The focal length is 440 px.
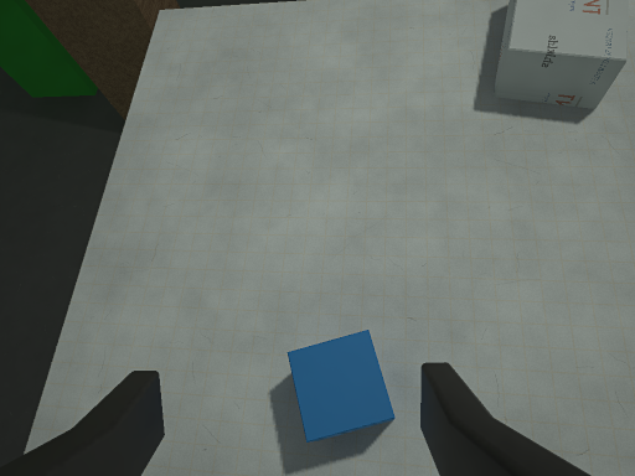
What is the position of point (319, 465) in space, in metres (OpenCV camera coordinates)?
(0.001, 0.128, 0.250)

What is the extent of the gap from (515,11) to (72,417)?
395 millimetres

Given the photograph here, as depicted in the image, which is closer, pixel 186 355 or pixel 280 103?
pixel 186 355

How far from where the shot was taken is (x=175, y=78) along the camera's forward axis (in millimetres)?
386

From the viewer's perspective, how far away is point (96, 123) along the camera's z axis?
164.1cm

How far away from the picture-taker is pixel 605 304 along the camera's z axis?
0.864ft

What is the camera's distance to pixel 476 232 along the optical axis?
0.292 m

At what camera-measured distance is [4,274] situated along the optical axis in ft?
4.699

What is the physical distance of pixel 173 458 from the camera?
0.861ft

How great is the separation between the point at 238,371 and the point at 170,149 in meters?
0.186

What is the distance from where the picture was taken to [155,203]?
1.103 feet

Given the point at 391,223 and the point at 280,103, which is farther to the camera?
the point at 280,103

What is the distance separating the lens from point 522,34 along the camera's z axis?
29.4cm

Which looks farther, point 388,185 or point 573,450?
point 388,185

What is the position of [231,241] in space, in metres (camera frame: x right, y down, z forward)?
(-0.061, 0.002, 0.315)

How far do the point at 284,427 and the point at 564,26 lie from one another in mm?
311

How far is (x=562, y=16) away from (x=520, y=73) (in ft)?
0.139
